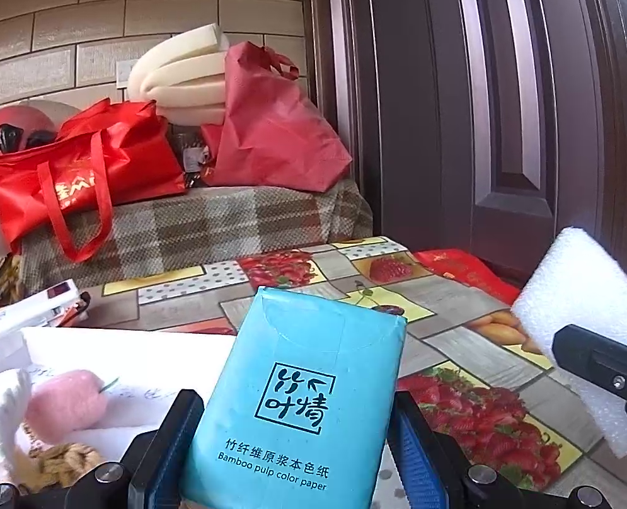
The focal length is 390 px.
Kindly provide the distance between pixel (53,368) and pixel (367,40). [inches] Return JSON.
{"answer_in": 34}
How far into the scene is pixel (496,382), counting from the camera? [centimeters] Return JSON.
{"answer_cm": 28}
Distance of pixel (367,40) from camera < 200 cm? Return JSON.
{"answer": true}
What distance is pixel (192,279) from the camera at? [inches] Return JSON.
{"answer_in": 21}
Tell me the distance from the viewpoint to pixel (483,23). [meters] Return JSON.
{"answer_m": 0.69}
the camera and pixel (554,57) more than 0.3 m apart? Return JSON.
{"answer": true}
